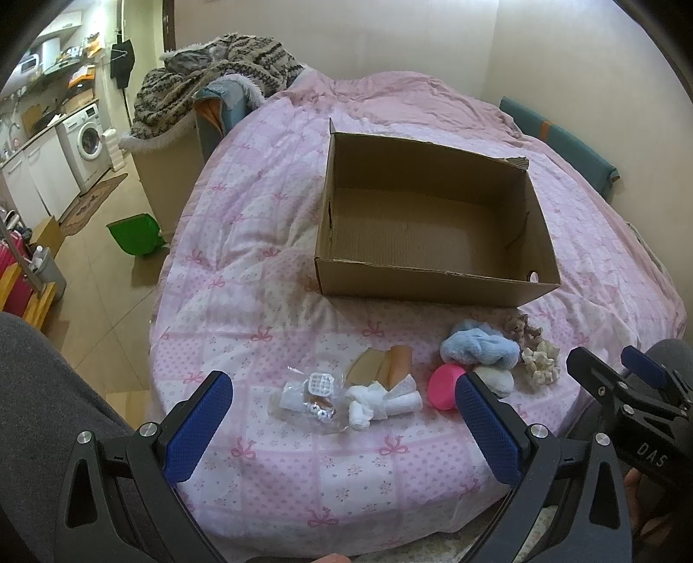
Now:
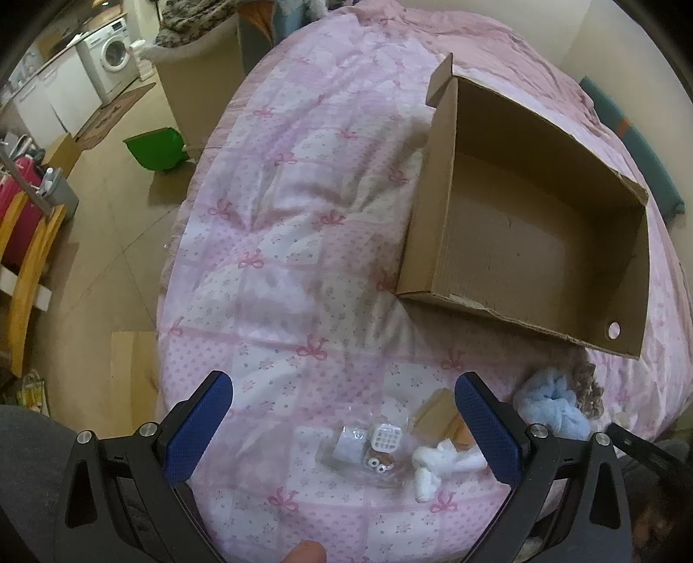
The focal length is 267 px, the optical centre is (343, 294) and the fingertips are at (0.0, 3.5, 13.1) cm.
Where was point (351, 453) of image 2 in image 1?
[294, 401]
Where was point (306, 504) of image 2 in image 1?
[262, 451]
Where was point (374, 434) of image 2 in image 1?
[309, 381]
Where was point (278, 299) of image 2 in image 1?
[235, 304]
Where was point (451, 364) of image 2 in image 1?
[371, 332]
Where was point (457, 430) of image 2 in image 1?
[385, 377]
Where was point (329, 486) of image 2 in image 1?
[282, 435]
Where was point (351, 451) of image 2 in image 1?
[294, 400]
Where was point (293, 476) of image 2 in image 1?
[250, 427]
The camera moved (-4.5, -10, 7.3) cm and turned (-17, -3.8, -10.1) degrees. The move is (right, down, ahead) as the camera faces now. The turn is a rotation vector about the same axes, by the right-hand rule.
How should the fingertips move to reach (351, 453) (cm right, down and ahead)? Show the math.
Match in image 1: (294, 401)
Lens distortion: too large to triangulate
Depth by eye ≈ 17.8 cm
Right of the camera ≈ 0.6 cm
Down from the camera ≈ 12.1 cm
Offset = (right, down, depth) - fingertips = (0.6, 12.1, 17.8) - (0.0, 3.5, 13.1) = (0.6, 8.6, 4.7) cm
Between the fingers? no
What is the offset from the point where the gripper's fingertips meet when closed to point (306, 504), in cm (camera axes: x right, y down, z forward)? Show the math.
Match in image 1: (262, 451)
Lens distortion: too large to triangulate
Depth by eye ≈ 15.7 cm
Right of the camera ≈ -2.8 cm
Down from the camera ≈ 16.1 cm
Offset = (right, down, depth) - fingertips = (-2.8, 16.1, 15.7) - (0.0, 3.5, 13.1) = (-2.8, 12.6, 2.6) cm
Between the fingers? no
